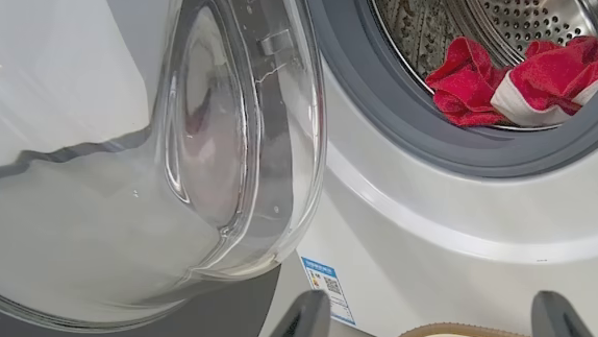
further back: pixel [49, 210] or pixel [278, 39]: pixel [278, 39]
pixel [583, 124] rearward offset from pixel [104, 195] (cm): 8.7
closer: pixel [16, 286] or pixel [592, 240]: pixel [16, 286]
